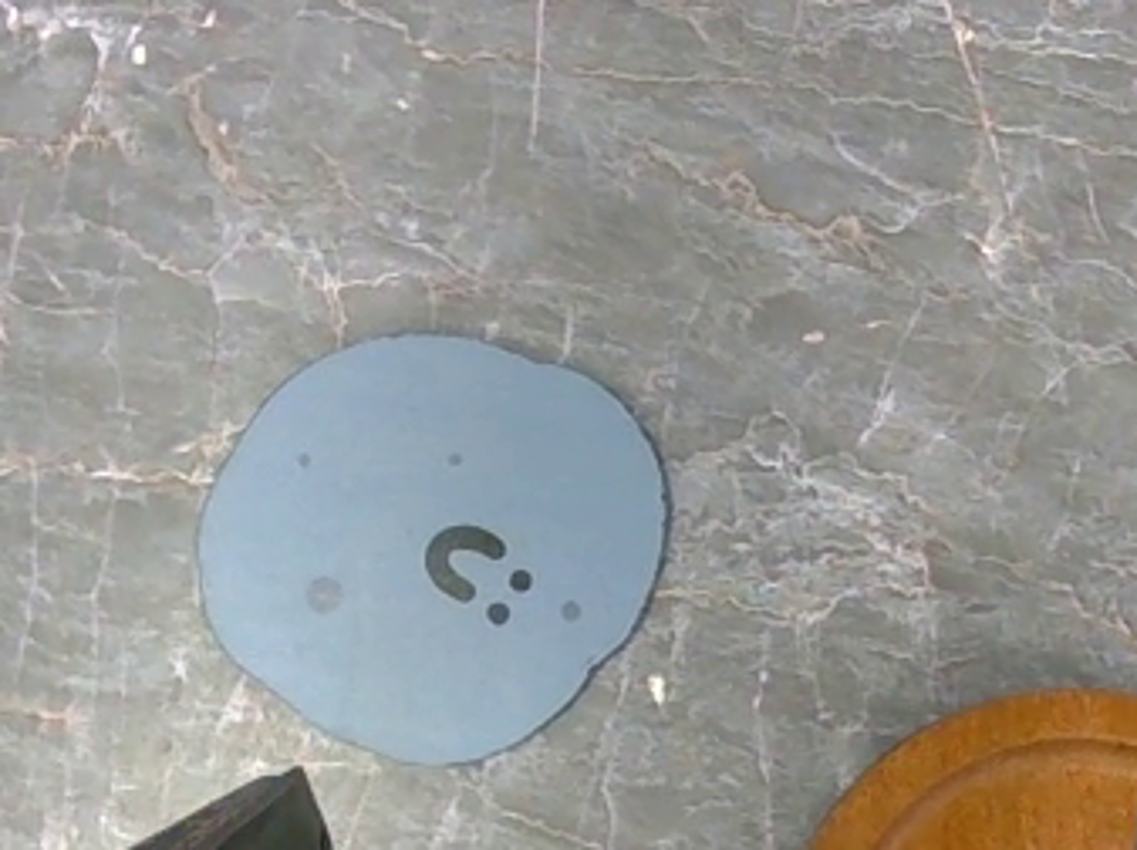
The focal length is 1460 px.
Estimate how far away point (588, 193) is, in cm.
28.8
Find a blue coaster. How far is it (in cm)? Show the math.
Location: (436, 514)
Opposite edges: (301, 714), (560, 369)
Span in the image = √((560 − 301)² + (714 − 369)²) = 431 px
Real span ≈ 8.3 cm
Distance from the camera = focal length × real span ÷ span in the image = 1460 × 8.3 ÷ 431 = 28.1 cm
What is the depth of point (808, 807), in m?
0.278
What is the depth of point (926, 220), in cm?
28.7
